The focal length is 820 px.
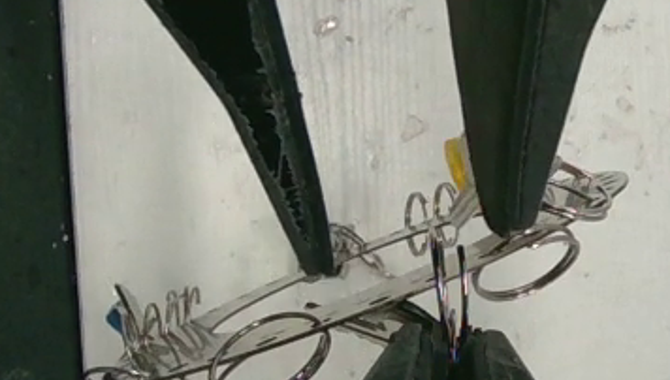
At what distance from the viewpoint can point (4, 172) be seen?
1.149 ft

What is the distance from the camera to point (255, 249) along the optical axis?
36.7 centimetres

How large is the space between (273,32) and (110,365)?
0.941ft

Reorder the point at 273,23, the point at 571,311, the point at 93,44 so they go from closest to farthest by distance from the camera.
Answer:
the point at 273,23 → the point at 93,44 → the point at 571,311

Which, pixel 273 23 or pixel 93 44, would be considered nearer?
pixel 273 23

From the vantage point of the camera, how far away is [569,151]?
39.5cm

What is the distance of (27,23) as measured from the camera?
35.4 cm

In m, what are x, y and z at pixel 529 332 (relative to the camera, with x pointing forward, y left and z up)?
(0.389, -0.095, -0.070)

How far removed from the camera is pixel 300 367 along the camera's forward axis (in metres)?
0.370

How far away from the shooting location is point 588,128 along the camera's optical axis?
39.7 centimetres

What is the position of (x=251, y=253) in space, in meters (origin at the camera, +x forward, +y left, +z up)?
(0.367, 0.035, -0.028)

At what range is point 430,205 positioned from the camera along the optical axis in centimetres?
38.3

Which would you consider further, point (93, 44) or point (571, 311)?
point (571, 311)

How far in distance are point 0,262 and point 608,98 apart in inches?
11.19

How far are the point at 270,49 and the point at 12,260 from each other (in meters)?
0.283

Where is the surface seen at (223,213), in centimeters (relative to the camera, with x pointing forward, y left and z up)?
(36.5, 4.7, -1.1)

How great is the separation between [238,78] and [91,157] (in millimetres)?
273

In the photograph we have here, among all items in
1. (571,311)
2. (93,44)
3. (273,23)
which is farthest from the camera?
(571,311)

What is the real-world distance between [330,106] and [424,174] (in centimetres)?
5.3

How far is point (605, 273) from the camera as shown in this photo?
1.301 feet

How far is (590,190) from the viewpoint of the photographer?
384 millimetres

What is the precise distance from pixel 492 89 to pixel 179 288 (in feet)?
0.875
